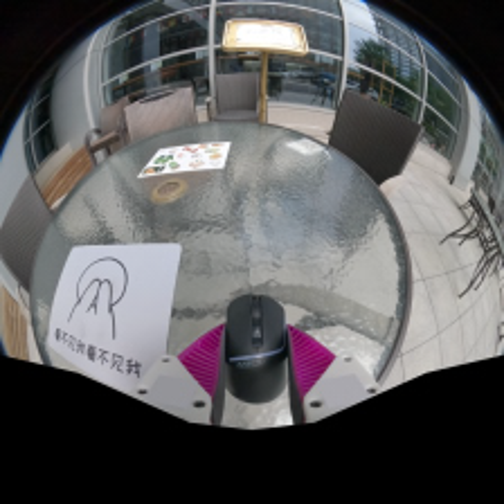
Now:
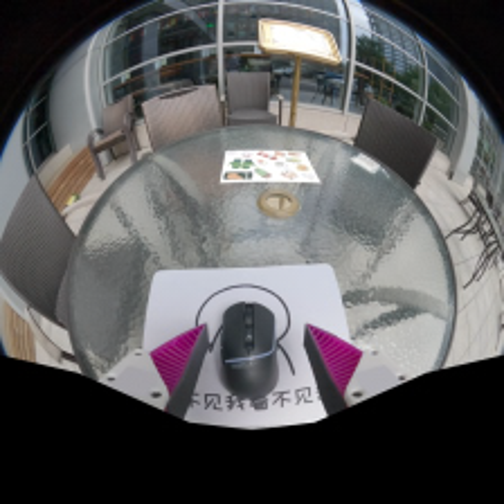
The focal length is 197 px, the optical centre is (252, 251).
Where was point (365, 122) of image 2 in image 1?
[340, 115]
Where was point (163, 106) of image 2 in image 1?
[142, 110]
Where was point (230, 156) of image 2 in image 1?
[160, 153]
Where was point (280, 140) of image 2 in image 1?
[217, 134]
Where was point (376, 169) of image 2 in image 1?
[315, 152]
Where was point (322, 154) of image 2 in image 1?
[250, 142]
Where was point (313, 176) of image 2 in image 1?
[221, 163]
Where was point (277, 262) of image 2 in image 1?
[138, 241]
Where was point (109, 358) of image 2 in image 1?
[41, 306]
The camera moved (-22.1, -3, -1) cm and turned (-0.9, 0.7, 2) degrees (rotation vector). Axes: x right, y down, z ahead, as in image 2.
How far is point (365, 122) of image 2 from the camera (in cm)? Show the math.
In image 1: (340, 115)
Lens distortion: too large to triangulate
Depth: about 84.6 cm
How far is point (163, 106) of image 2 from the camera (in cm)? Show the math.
In image 1: (142, 110)
Lens distortion: too large to triangulate
Depth: about 87.7 cm
